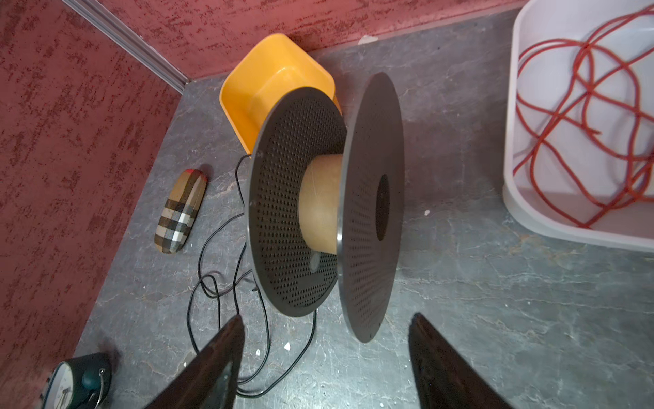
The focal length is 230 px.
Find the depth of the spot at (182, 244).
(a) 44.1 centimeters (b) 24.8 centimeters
a
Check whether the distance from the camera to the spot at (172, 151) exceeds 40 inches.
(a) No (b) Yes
a
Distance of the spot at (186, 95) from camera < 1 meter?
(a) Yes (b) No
a
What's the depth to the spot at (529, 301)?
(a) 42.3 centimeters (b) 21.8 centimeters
b
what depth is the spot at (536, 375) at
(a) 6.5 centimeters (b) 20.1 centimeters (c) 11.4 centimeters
b
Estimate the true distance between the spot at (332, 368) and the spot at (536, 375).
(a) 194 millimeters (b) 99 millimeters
a
